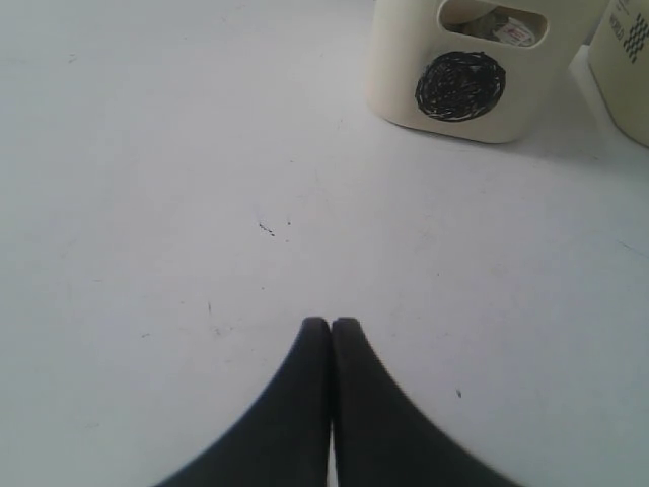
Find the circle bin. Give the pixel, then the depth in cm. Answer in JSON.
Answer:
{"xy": [460, 85], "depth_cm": 36.6}

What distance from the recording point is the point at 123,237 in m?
0.284

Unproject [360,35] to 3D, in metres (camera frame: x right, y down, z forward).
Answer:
(0.042, -0.208, 0.562)

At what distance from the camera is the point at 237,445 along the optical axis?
6.8 cm

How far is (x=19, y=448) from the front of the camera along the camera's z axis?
0.194 meters

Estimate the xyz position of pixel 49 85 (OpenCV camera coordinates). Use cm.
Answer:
(-20.9, -10.3, 38.6)

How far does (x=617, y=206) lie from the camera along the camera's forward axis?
1.273 ft

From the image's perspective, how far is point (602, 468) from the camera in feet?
0.752

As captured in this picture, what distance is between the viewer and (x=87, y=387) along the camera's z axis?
8.54 inches

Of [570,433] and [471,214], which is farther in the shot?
[471,214]

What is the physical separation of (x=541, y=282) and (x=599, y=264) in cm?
5.4

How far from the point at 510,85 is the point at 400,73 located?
79mm

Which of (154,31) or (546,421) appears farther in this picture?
(154,31)

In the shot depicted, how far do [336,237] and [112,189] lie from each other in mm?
143

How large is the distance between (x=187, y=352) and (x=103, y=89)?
25.3cm

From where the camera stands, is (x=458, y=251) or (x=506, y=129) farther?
(x=506, y=129)

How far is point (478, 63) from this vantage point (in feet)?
1.138

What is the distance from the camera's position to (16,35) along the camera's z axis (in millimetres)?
437
